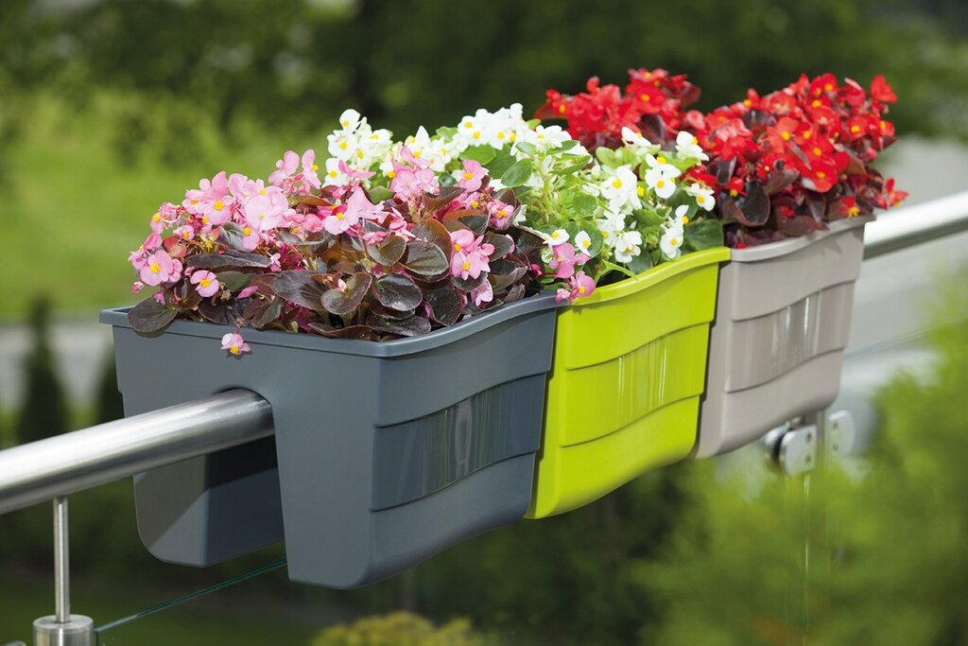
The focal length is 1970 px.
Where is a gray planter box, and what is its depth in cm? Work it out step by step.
Position in the image: (345, 442)
Opposite edges: (135, 480), (542, 414)
Apparent span = sqrt((542 - 135)^2 + (480 - 414)^2) = 412 px
Physical span ≈ 34.4 cm
Depth = focal length * physical span / apparent span = 1970 * 34.4 / 412 = 164.5 cm
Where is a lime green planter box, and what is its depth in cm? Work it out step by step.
Position in the image: (626, 380)
Opposite edges: (552, 515), (695, 253)
Apparent span = sqrt((695 - 552)^2 + (515 - 253)^2) = 298 px
Physical span ≈ 28.5 cm
Depth = focal length * physical span / apparent span = 1970 * 28.5 / 298 = 188.4 cm
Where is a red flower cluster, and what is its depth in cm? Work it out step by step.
Position in the image: (797, 157)
Opposite edges: (708, 183), (893, 128)
Apparent span = sqrt((893 - 708)^2 + (183 - 128)^2) = 193 px
Physical span ≈ 21.0 cm
Depth = focal length * physical span / apparent span = 1970 * 21.0 / 193 = 214.4 cm
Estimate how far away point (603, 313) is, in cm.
182.3
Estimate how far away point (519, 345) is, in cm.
174.1
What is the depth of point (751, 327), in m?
2.09
